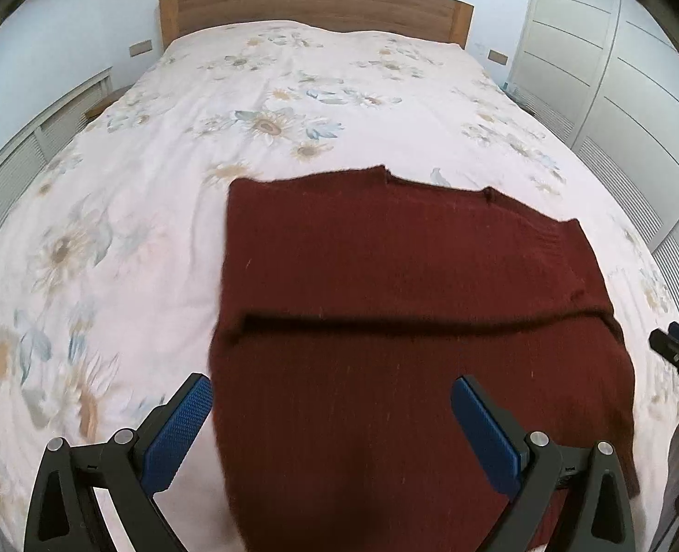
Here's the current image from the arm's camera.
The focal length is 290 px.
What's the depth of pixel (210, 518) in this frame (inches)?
5.1 inches
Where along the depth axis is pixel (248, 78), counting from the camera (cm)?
63.9 centimeters
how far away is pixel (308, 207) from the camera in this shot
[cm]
29.0 centimeters
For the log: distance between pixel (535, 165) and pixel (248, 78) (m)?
0.773 meters
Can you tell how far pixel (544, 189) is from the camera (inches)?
16.9 inches
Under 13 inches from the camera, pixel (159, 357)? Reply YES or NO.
YES
